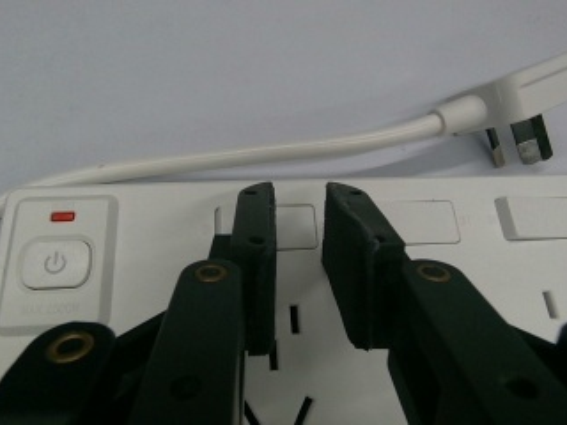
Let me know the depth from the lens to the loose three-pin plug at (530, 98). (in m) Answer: roughly 0.13 m
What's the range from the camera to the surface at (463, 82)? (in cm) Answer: roughly 17 cm
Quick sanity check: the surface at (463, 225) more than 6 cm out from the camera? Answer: yes
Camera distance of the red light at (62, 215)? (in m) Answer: roughly 0.11 m
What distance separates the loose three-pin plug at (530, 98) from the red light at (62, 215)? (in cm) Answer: roughly 15 cm
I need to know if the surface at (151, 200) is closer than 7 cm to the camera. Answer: no
